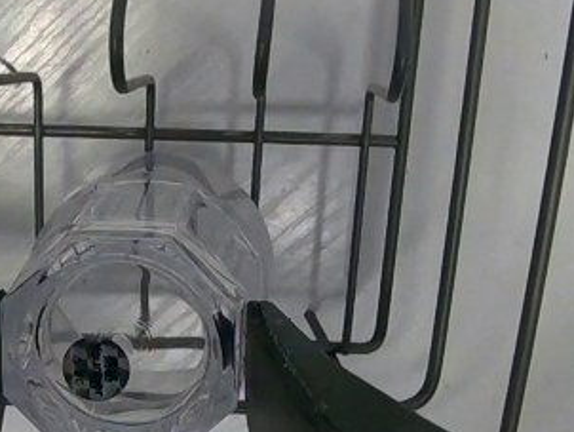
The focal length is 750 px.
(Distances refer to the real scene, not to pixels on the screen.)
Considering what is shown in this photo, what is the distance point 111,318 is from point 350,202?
0.381 feet

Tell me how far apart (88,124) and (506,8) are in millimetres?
130

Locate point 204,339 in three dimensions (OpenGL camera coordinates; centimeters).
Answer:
(-1.6, -2.4, -14.5)

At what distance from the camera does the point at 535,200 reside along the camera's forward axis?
252 millimetres

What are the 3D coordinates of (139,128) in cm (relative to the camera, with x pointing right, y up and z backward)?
(-4.5, 2.7, -22.4)

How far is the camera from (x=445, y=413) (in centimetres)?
26.4

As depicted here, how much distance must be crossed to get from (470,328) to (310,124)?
0.286ft

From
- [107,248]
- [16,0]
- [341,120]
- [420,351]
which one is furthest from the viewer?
[420,351]

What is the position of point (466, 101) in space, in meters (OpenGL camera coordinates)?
(0.053, 0.034, -0.238)

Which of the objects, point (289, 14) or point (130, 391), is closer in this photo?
point (130, 391)

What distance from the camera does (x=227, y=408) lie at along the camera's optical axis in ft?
0.481

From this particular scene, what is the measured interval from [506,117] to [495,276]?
5.2 centimetres

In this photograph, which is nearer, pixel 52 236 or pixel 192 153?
pixel 52 236

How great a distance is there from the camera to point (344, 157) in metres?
0.238

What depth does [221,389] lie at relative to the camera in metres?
0.146

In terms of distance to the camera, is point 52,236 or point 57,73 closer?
point 52,236

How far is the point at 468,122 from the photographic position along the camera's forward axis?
0.237m

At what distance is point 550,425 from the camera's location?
10.68 inches

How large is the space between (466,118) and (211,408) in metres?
0.133

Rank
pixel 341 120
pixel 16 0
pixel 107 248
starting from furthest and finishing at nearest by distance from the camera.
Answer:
1. pixel 341 120
2. pixel 16 0
3. pixel 107 248

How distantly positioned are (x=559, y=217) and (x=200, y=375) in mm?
154

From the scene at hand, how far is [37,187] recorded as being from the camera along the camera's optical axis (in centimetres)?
21.9

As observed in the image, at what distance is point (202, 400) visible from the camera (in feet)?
0.475
